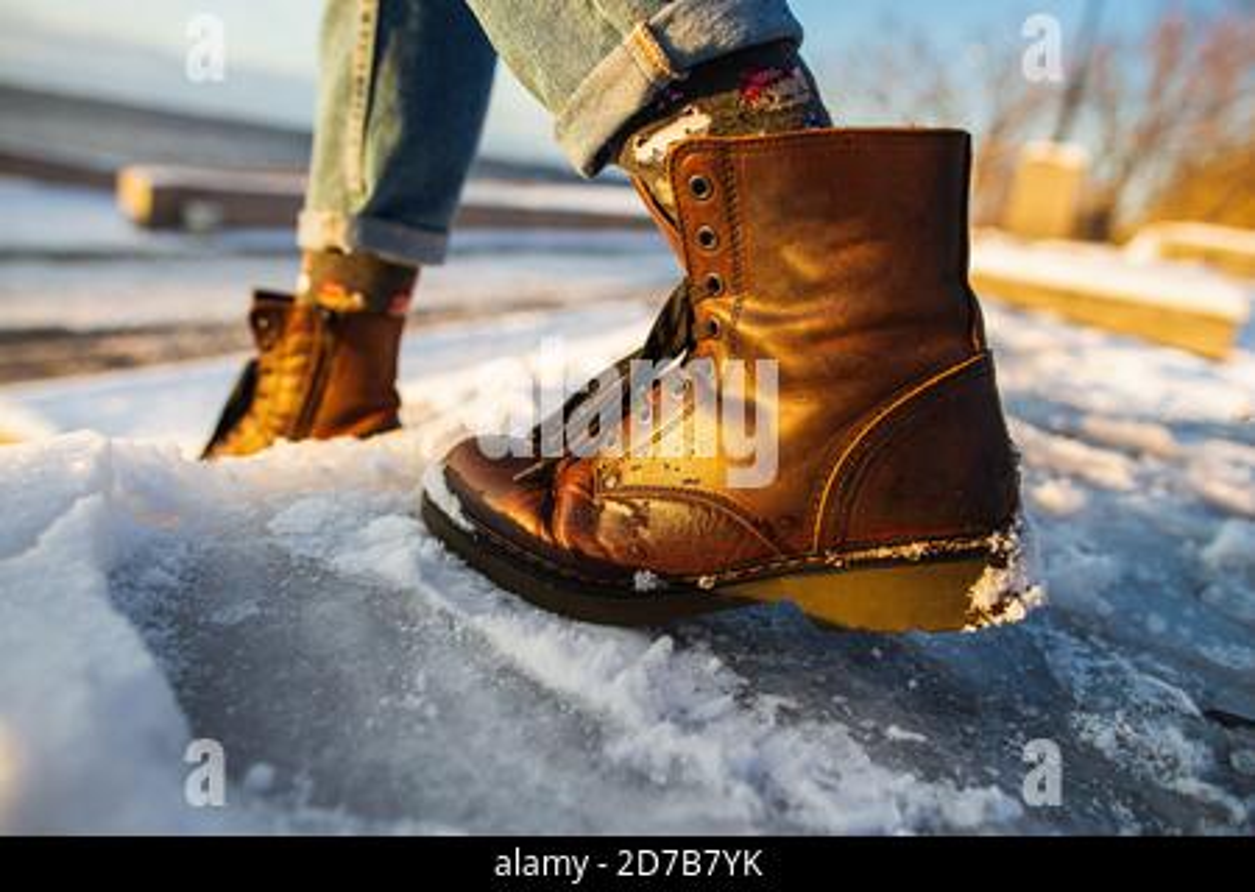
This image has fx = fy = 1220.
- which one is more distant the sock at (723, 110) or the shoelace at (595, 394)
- The shoelace is more distant.
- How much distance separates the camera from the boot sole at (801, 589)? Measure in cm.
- I'd estimate 65.8 centimetres.
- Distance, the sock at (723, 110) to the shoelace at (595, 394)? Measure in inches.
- approx 7.4 inches
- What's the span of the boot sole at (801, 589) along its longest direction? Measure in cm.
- 31.9 centimetres or so.
